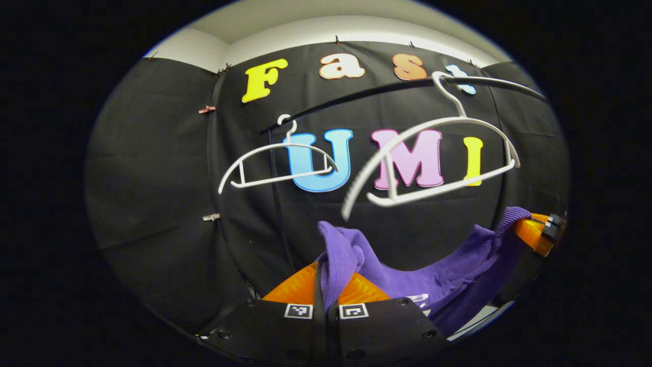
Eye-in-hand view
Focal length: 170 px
The camera is separated from the rail at (356, 95) by 9.0 inches.
The range from the camera to the spot at pixel (413, 74) is 22.6 inches.
Comparing the spot at pixel (248, 284) and the spot at pixel (448, 244), the smaller distance from the camera belongs to the spot at pixel (448, 244).
The spot at pixel (450, 110) is at a depth of 22.8 inches.
distance from the rail at (356, 95) to the spot at pixel (413, 74) is roughly 29.1 inches
Relative to the camera, the spot at pixel (422, 155) sits at a depth of 24.7 inches.
As the crow flies, the spot at pixel (211, 85) to the spot at pixel (422, 155) is 52.3 inches.
